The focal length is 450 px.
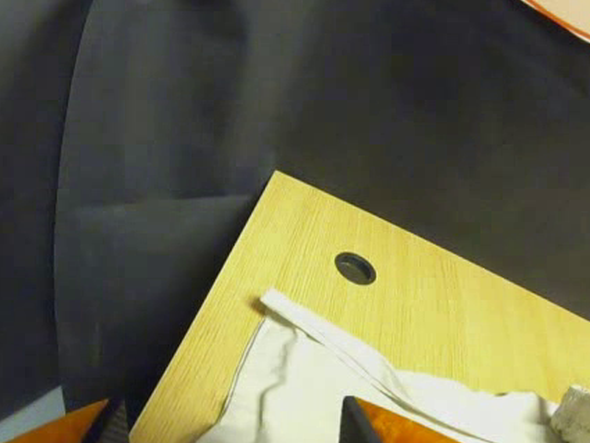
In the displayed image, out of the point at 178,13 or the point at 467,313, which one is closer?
the point at 178,13

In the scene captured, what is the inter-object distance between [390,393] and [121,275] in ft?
1.301

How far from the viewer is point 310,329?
15.15 inches

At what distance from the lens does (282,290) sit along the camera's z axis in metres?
0.454

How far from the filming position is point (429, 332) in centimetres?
49.1

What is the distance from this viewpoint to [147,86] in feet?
1.501

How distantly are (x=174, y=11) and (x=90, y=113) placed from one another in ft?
0.555

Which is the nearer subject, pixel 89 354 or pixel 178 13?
pixel 178 13

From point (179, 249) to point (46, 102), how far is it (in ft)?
0.945

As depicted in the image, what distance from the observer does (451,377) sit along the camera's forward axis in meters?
0.437

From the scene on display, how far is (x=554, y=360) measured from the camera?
528 mm

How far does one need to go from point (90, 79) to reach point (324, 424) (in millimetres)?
455

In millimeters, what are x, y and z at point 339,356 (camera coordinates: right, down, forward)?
(41, 132, 368)

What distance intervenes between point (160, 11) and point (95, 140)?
0.196m

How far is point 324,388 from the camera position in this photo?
33.5 centimetres

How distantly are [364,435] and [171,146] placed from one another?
1.525 feet

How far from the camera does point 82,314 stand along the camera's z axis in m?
0.558

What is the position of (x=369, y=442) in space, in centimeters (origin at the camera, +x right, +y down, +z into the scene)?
(2.4, 7.4, 11.7)

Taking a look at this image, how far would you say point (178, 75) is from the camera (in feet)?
1.468

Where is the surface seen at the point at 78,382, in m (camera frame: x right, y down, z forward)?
(-0.351, 0.305, 0.626)
